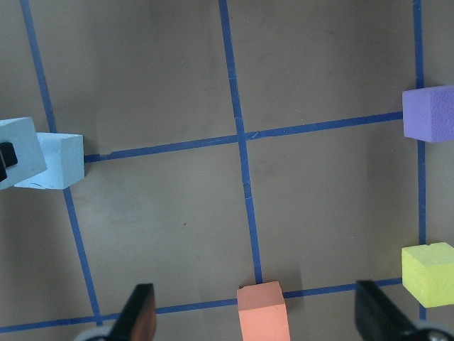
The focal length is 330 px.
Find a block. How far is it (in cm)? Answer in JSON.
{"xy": [262, 310], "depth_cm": 42.1}
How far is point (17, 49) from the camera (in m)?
0.413
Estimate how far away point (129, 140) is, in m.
0.437
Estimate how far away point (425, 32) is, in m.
0.409
